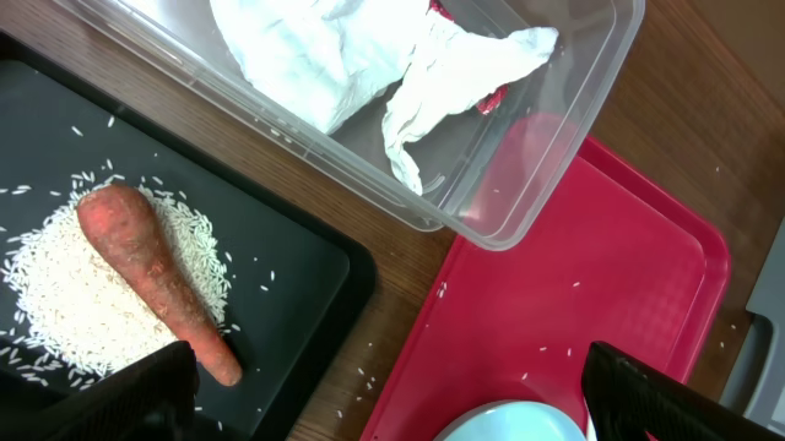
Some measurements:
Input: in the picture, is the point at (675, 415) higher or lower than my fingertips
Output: lower
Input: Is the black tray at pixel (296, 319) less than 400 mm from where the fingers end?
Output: yep
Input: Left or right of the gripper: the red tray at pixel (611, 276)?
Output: right
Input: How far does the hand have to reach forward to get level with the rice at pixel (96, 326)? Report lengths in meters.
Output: 0.122
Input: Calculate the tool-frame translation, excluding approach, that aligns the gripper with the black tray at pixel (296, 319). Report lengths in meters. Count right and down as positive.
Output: -0.070, 0.118
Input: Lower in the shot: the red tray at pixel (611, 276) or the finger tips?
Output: the finger tips
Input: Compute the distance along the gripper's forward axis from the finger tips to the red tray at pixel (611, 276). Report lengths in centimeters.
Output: 24.1
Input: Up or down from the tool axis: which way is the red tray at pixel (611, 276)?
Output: down
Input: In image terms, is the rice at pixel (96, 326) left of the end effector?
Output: yep
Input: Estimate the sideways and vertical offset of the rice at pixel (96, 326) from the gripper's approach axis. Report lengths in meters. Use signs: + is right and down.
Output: -0.186, 0.096
